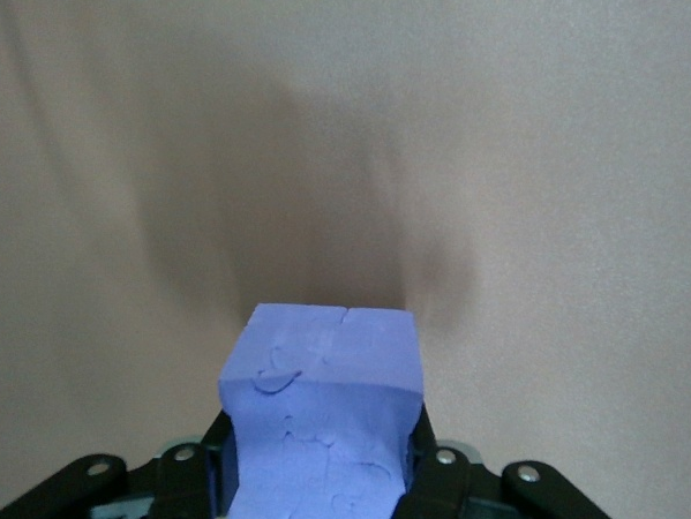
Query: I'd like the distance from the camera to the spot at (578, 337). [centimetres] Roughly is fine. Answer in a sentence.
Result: In camera coordinates, the spot at (578, 337) has a depth of 18 centimetres.
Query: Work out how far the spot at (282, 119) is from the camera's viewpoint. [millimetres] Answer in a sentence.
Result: The spot at (282, 119) sits 194 millimetres from the camera.
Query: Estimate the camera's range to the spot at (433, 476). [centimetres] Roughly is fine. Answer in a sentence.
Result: In camera coordinates, the spot at (433, 476) has a depth of 11 centimetres.
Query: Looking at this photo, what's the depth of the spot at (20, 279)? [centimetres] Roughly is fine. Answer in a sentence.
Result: The distance between the lens and the spot at (20, 279) is 25 centimetres.
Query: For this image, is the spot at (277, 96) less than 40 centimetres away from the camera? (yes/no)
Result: yes
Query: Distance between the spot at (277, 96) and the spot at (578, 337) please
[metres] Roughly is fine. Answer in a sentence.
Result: The spot at (277, 96) and the spot at (578, 337) sit about 0.16 metres from each other.
